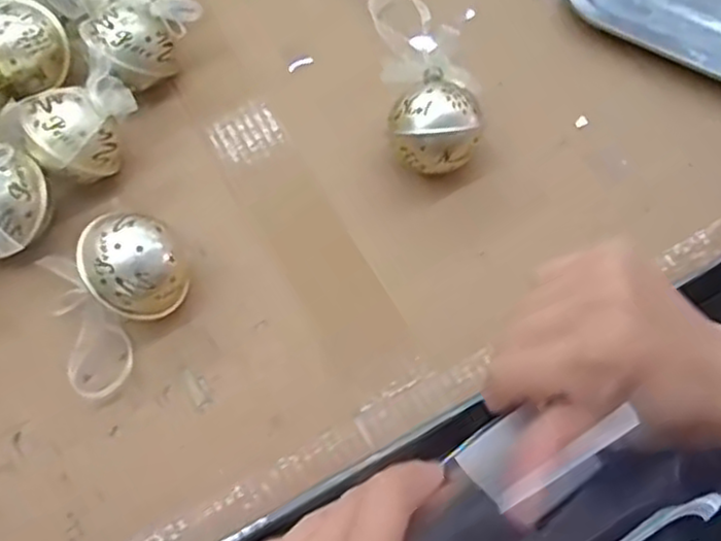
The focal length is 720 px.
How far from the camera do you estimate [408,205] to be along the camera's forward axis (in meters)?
0.43

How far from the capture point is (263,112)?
18.45 inches

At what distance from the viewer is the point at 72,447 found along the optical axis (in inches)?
14.87

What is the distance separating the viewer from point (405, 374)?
1.241ft

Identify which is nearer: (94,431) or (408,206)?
(94,431)

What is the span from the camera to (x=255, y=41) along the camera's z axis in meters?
0.49

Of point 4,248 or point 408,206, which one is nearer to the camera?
point 4,248

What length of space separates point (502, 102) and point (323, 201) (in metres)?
0.13

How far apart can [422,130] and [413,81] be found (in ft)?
0.11

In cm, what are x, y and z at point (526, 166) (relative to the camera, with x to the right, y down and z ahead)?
(10.1, -6.3, 43.2)

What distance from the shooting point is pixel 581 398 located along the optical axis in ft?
0.82

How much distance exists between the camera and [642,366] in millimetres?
249

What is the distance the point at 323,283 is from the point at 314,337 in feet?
0.11

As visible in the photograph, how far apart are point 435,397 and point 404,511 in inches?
4.81

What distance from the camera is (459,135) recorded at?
0.40 meters

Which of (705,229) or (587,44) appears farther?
(587,44)

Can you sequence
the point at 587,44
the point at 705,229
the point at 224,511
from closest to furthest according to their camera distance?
the point at 224,511, the point at 705,229, the point at 587,44

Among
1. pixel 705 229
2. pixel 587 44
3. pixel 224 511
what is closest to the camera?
pixel 224 511

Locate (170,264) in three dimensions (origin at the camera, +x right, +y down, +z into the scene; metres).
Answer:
(-0.100, -0.003, 0.378)

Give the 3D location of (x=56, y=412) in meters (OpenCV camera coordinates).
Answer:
(-0.164, 0.076, 0.387)

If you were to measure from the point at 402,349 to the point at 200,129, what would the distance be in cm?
20.2

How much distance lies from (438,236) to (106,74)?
0.22 meters

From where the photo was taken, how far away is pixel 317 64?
480mm
